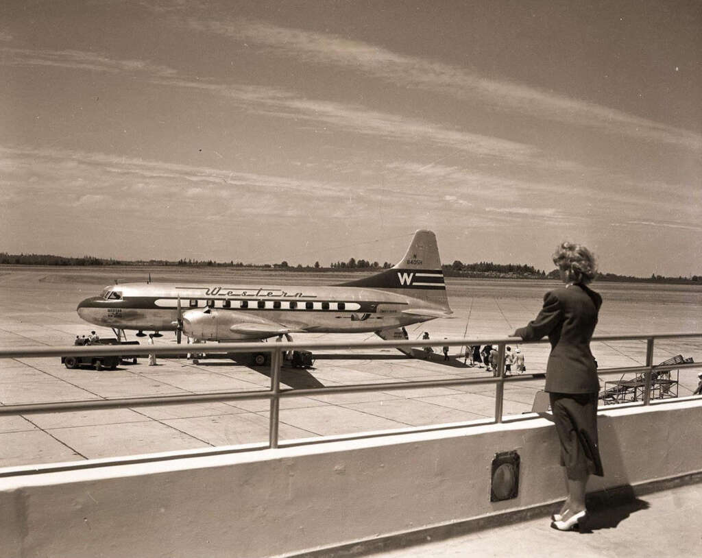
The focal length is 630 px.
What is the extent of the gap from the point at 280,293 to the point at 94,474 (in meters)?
23.2

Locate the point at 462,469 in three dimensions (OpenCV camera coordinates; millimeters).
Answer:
(976, 1672, 5512)

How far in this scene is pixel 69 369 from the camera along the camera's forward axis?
1955cm

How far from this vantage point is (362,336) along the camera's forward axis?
4459 centimetres

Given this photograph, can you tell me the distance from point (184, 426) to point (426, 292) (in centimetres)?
1982

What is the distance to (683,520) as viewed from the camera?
19.7ft

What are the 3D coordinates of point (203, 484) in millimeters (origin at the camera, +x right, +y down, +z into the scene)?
(-1020, 1425, 4367)

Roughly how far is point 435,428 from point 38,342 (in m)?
26.7

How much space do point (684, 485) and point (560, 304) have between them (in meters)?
3.35

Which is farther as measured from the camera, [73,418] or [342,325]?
[342,325]

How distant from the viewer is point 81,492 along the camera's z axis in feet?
13.0

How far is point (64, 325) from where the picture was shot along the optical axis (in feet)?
123

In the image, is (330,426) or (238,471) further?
(330,426)

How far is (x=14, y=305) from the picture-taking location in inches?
2104

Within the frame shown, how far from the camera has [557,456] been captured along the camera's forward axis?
20.1 ft

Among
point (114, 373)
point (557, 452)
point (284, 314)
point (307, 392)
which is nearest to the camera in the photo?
point (307, 392)

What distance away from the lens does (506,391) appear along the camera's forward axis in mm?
19203

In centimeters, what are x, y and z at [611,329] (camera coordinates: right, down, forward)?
(2036, 393, 4912)

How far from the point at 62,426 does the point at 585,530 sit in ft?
32.9

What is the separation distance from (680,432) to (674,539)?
6.05 ft

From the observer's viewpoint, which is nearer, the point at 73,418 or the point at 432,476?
the point at 432,476

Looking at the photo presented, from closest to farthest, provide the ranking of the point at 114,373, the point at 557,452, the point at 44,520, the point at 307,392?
the point at 44,520
the point at 307,392
the point at 557,452
the point at 114,373

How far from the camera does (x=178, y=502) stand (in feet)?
14.0
